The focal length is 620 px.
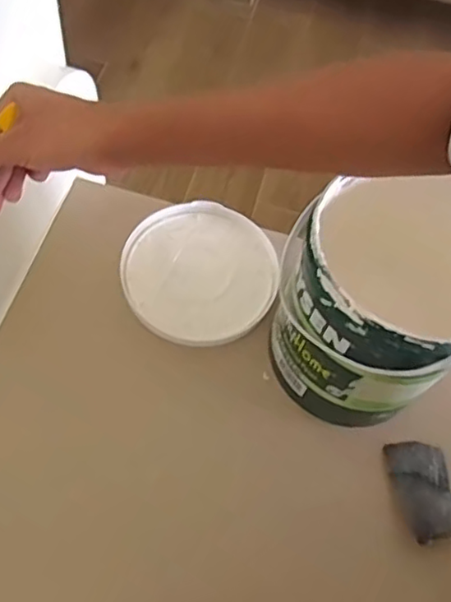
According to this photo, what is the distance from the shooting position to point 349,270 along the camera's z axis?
0.748m

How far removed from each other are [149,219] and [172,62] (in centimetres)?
161.3

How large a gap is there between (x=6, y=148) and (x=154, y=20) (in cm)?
181.6

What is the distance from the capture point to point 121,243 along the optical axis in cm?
70.2

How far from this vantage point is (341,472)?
26.09 inches

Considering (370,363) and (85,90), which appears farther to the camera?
(85,90)

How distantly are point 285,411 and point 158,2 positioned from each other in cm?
175.4

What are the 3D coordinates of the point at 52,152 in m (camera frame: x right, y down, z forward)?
(-0.124, -0.107, 0.432)

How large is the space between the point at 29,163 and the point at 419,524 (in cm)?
45.5

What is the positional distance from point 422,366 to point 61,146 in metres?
0.310

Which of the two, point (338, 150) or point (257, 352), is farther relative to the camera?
point (257, 352)

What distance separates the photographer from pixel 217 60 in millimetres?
2142

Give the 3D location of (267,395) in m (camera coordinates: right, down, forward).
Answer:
(0.044, 0.101, 0.682)

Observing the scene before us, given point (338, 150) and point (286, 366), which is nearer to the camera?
point (338, 150)

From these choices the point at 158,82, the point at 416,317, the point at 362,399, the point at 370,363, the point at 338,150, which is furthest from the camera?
the point at 158,82

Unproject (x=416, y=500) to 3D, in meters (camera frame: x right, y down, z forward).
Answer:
(0.175, 0.183, 0.592)

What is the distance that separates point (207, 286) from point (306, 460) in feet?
0.701

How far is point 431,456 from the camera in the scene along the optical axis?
24.49 inches

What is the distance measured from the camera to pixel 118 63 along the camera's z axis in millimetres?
2053

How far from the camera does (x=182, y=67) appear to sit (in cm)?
215.1

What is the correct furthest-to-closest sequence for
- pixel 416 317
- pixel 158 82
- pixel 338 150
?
pixel 158 82 > pixel 416 317 > pixel 338 150

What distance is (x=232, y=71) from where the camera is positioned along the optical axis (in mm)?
2173

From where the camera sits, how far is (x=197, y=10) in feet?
6.725
